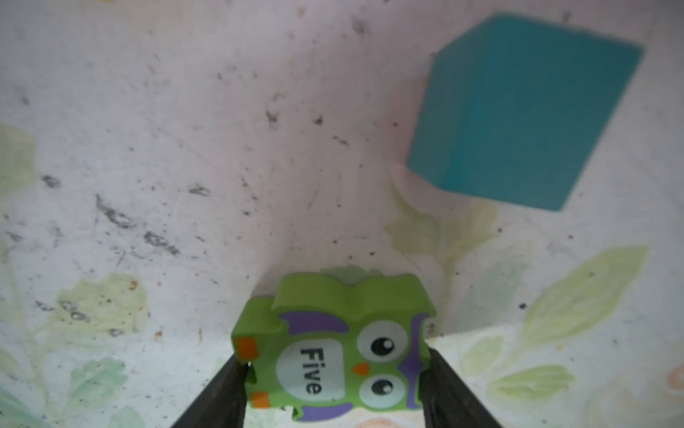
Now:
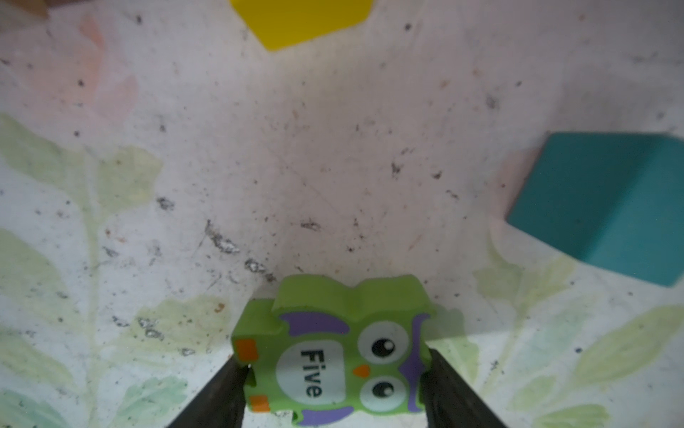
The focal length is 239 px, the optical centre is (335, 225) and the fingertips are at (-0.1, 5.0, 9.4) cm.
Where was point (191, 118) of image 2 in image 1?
[49, 87]
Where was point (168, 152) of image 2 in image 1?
[37, 126]
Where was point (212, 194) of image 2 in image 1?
[93, 167]
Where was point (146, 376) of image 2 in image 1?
[84, 359]
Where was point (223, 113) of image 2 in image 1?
[79, 77]
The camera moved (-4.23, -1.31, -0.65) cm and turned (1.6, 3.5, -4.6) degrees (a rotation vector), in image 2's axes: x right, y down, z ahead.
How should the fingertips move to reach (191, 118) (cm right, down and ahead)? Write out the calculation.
Same point in image 1: (49, 87)
Lens distortion: small
With the camera's turn undone = (49, 87) rotated by (-1.6, -3.5, 4.6) degrees = (29, 61)
Disparity in x = 29 - 191 = -162 px
Pixels from centre = 29 - 335 = -306 px
Depth = (focal length * move right - pixels from centre * move ahead) / disparity = (239 * (-4.23) - (-306) * (-0.65)) / (-162) = (-1010.97 - 198.9) / (-162) = -1209.87 / (-162) = 7.5 cm
Right of the camera ~ -4.5 cm
Down from the camera ~ -3.1 cm
From the fingertips = (right, down, depth) - fingertips = (-4.5, -3.1, 7.5) - (-0.1, 5.0, 9.4) = (-4.4, -8.1, -1.9) cm
Would closing now pinch that exact spot? no
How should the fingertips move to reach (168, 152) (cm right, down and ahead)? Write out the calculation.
Same point in image 1: (37, 126)
Lens distortion: small
With the camera's turn undone = (37, 126) rotated by (-1.6, -3.5, 4.6) degrees = (11, 100)
Disparity in x = 11 - 168 = -157 px
Pixels from centre = 11 - 335 = -324 px
Depth = (focal length * move right - pixels from centre * move ahead) / disparity = (239 * (-4.23) - (-324) * (-0.65)) / (-157) = (-1010.97 - 210.6) / (-157) = -1221.57 / (-157) = 7.8 cm
Right of the camera = (x - centre x) * depth / focal length = (168 - 335) * 7.8 / 239 = -5.5 cm
Down from the camera = (y - centre y) * depth / focal length = (152 - 225) * 7.8 / 239 = -2.4 cm
From the fingertips = (right, down, depth) - fingertips = (-5.5, -2.4, 7.8) - (-0.1, 5.0, 9.4) = (-5.4, -7.4, -1.6) cm
Would closing now pinch that exact spot? no
